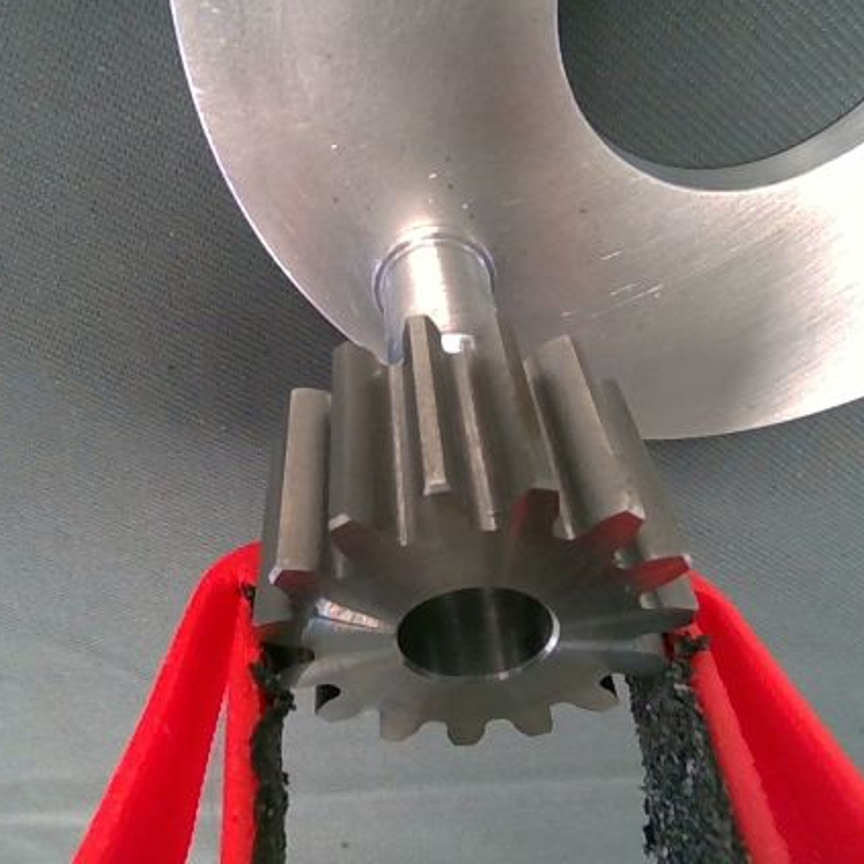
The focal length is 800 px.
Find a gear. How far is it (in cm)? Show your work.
Pixel: (474, 556)
Opposite edges: (255, 612), (649, 457)
Apparent size = √((649 − 255)² + (612 − 457)²) = 423 px
Real size ≈ 3.9 cm
Depth = focal length × real size ÷ apparent size = 800 × 3.9 ÷ 423 = 7.4 cm
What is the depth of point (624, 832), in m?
0.227
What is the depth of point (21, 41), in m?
0.095
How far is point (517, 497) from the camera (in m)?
0.066
